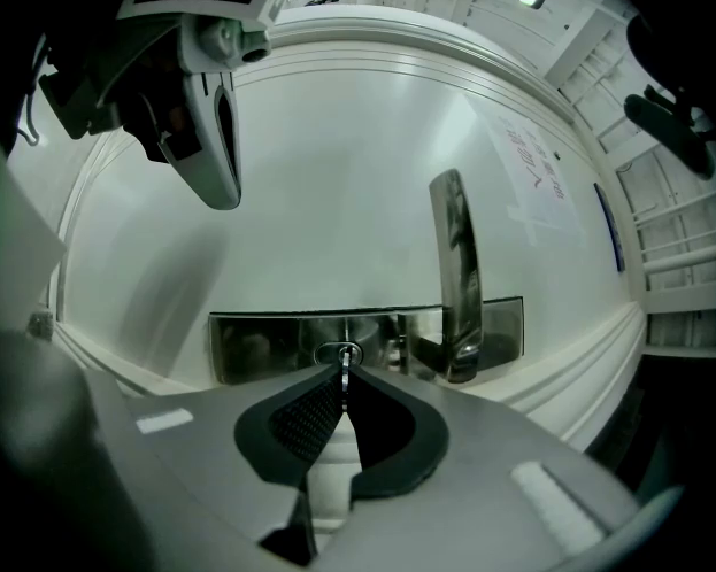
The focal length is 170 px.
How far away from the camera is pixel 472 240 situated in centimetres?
8.4

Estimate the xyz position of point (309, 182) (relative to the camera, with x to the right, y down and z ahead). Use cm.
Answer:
(-5.0, -10.8, 15.9)

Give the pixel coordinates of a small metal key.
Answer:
(346, 372)

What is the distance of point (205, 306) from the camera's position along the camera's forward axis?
0.452 feet

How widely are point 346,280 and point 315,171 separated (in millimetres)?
123

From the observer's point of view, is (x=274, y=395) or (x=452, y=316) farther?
(x=452, y=316)

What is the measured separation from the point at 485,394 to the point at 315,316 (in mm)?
179

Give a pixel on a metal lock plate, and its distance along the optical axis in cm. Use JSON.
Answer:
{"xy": [258, 346], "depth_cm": 13.0}

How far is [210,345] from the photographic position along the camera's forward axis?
12.9 centimetres

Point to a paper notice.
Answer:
(536,174)

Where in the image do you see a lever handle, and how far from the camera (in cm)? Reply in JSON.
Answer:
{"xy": [454, 277], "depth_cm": 9.3}

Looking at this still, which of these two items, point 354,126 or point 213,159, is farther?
point 354,126

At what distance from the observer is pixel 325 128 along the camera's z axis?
16.9 centimetres

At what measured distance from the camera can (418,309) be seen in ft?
0.49

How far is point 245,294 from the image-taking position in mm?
143

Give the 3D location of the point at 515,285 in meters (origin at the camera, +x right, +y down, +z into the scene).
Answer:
(0.181, 0.000, 0.160)

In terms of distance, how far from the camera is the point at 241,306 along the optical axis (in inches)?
5.58

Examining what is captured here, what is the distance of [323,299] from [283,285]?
38 mm

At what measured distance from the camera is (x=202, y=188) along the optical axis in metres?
0.09

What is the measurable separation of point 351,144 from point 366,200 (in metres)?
0.08

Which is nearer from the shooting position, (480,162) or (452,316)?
(452,316)
